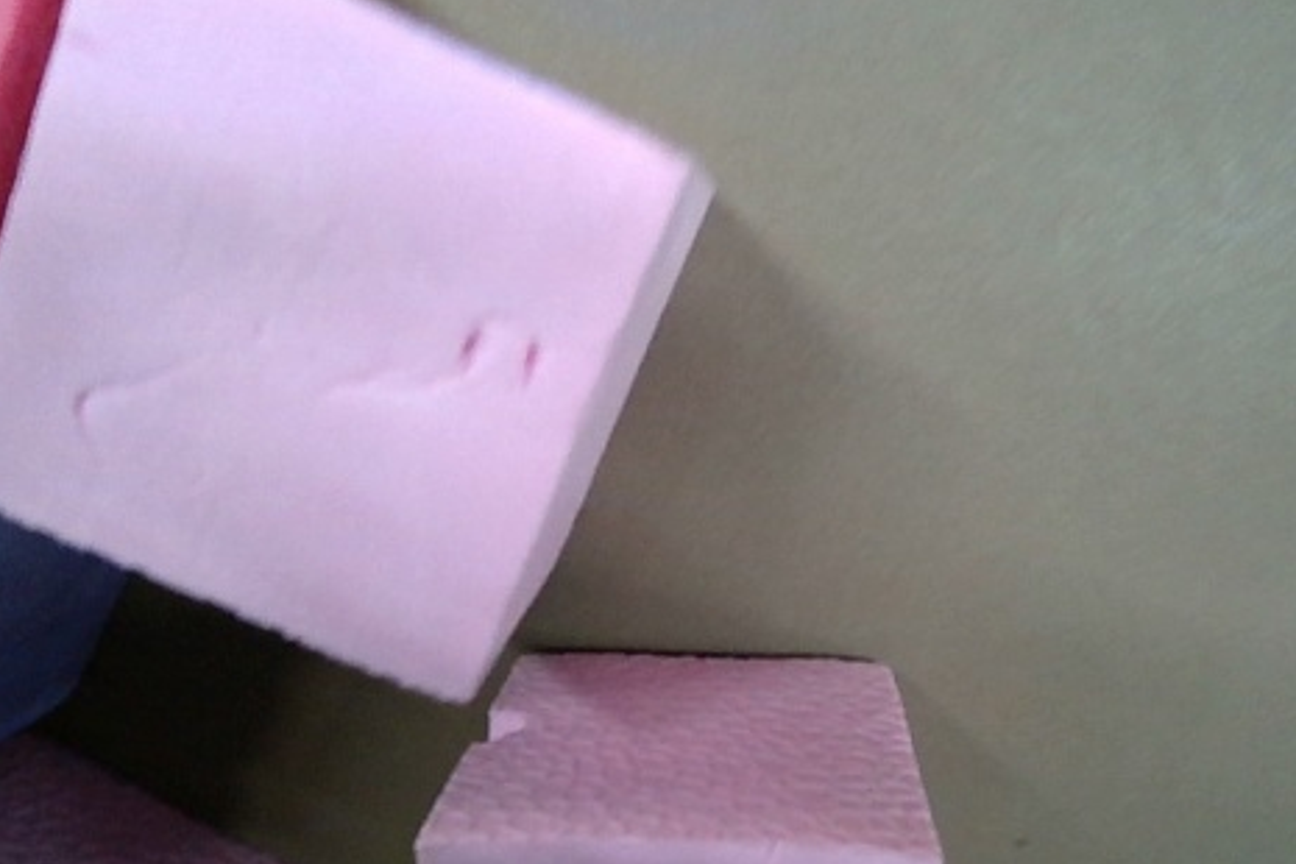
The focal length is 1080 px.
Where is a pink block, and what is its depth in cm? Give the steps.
Location: (333, 282)
Edge pixels: (176, 587), (414, 25)
Size in the image = √((414 − 176)² + (587 − 25)²) = 610 px
True size ≈ 6.2 cm
Depth = focal length × true size ÷ size in the image = 1080 × 6.2 ÷ 610 = 11.0 cm
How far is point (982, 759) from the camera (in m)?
0.182
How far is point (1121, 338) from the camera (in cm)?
16.5
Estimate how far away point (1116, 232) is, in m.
0.161
